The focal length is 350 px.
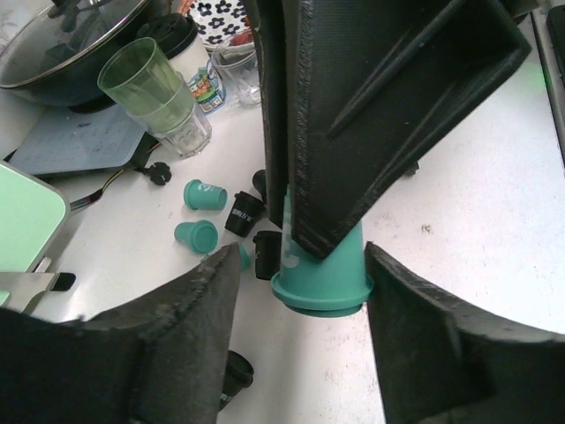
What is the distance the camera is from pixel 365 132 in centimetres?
9.9

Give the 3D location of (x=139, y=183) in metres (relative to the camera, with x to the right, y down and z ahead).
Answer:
(-0.202, -0.042, 0.486)

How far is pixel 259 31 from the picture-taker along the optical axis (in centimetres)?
11.9

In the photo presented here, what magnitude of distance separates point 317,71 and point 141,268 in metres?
0.367

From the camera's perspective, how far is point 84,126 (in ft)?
1.722

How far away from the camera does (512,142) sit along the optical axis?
0.323 m

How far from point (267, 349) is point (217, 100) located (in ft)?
1.179

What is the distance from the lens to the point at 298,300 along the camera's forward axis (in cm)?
11.0

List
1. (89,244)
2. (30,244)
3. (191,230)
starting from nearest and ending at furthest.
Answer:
(191,230), (30,244), (89,244)

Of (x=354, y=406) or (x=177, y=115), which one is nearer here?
(x=354, y=406)

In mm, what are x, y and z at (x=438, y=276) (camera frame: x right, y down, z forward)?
(128, 52, 282)

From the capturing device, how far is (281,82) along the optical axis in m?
0.120

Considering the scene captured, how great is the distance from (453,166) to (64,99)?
0.514m

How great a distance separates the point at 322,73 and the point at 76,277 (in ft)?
1.466

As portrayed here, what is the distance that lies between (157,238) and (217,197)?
96 millimetres

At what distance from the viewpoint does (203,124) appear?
0.467 m

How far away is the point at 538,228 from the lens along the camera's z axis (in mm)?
275

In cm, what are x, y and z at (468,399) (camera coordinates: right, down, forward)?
(3.6, 3.6, 6.7)

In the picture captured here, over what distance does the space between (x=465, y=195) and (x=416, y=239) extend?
62 millimetres

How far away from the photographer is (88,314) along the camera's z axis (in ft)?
1.280

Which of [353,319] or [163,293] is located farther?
[353,319]

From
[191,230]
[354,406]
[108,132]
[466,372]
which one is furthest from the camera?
[108,132]

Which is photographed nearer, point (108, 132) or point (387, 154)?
point (387, 154)
